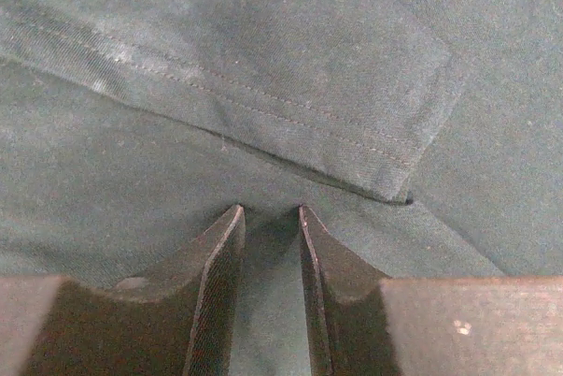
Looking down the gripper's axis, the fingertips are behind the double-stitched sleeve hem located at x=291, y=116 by 21 millimeters.
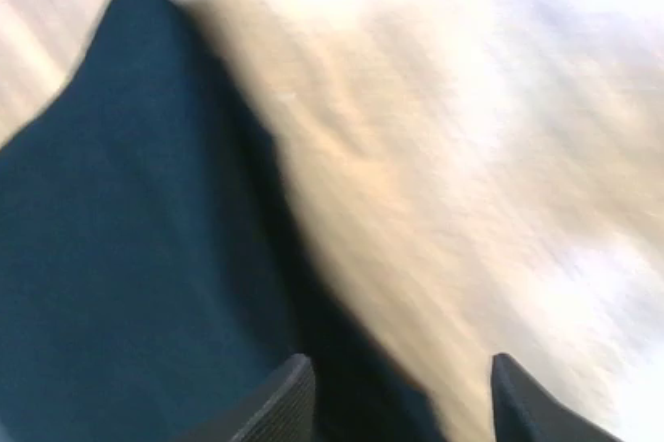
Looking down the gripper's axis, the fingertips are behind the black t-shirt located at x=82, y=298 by 99 millimeters.
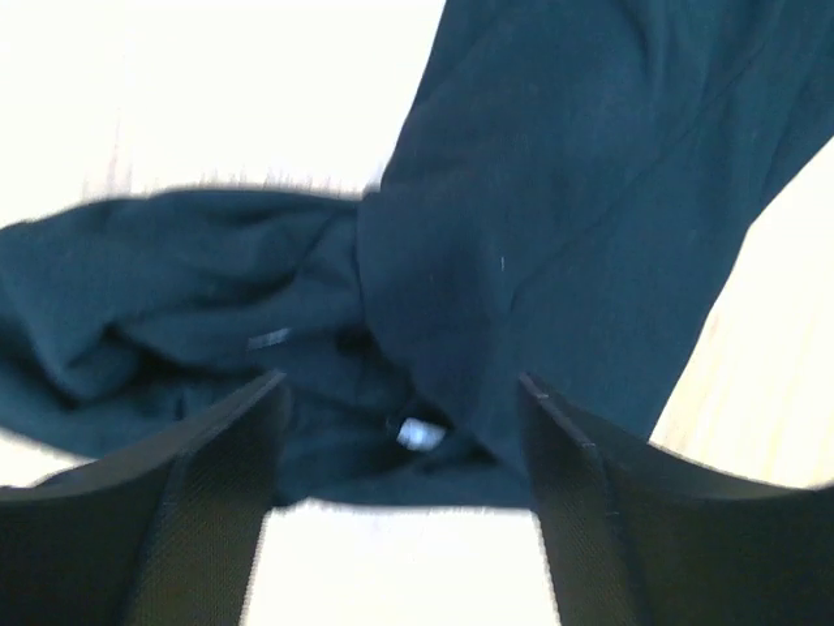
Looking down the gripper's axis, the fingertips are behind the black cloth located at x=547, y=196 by 92 millimeters.
